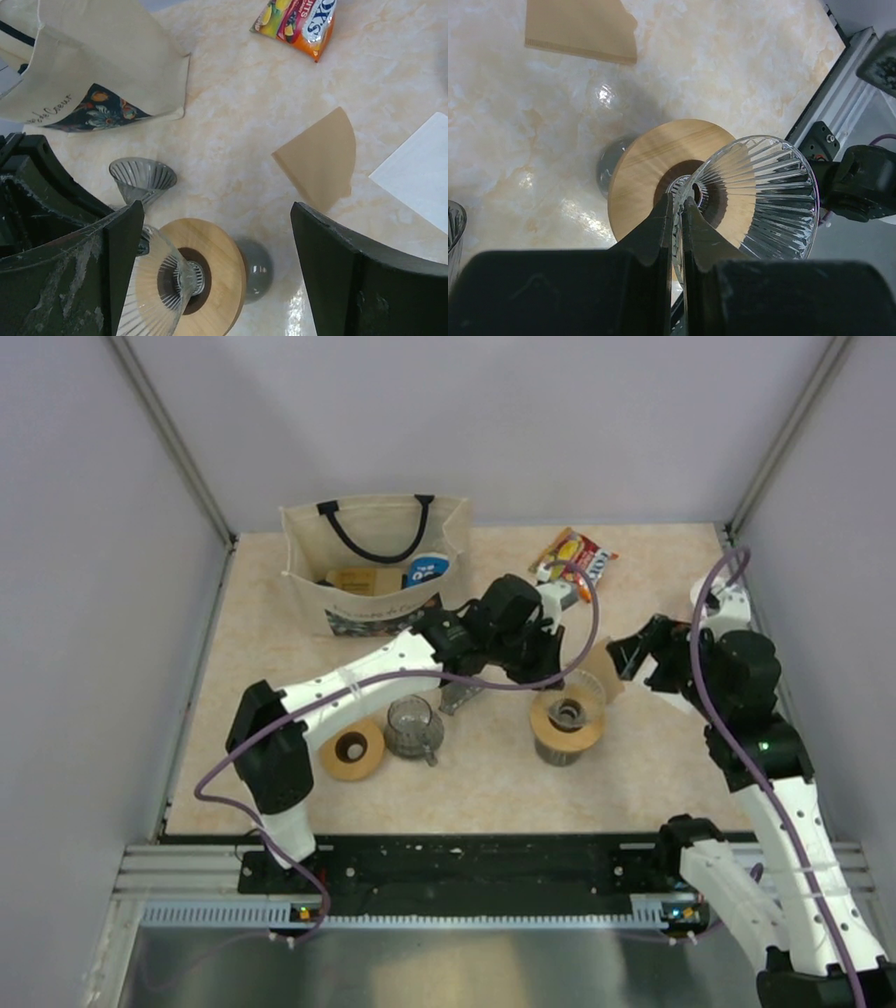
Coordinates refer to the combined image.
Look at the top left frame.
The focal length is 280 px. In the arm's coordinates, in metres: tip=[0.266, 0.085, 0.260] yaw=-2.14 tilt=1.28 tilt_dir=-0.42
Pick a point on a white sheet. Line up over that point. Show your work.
White sheet: at (419, 175)
Going straight down, the gripper lands at: (301, 247)
Error right in the image ≈ 0.148 m
Error up in the image ≈ 0.077 m
Image right, in the arm's axes = (cos(yaw), sin(yaw)) = (cos(-2.14), sin(-2.14)) = (-0.539, -0.842)
Image up, in the arm's axes = (-sin(yaw), cos(yaw)) = (0.842, -0.539)
Move = error right × image right + error up × image up = 0.148 × (-0.539, -0.842) + 0.077 × (0.842, -0.539) = (-0.015, -0.166) m
New position = tip + move = (0.266, 0.085) + (-0.015, -0.166) = (0.251, -0.081) m
Distance to move = √((-0.015)² + (-0.166)²) = 0.167 m
Lined up already (within 0.02 m)? 0.167 ≥ 0.02, so no
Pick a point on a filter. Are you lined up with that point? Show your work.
Filter: at (318, 165)
Going straight down, the gripper lands at: (301, 247)
Error right in the image ≈ 0.036 m
Error up in the image ≈ 0.109 m
Image right, in the arm's axes = (cos(yaw), sin(yaw)) = (cos(-2.14), sin(-2.14)) = (-0.539, -0.842)
Image up, in the arm's axes = (-sin(yaw), cos(yaw)) = (0.842, -0.539)
Move = error right × image right + error up × image up = 0.036 × (-0.539, -0.842) + 0.109 × (0.842, -0.539) = (0.072, -0.089) m
New position = tip + move = (0.266, 0.085) + (0.072, -0.089) = (0.338, -0.004) m
Distance to move = √(0.072² + (-0.089)²) = 0.114 m
Lined up (within 0.02 m)? 0.114 ≥ 0.02, so no
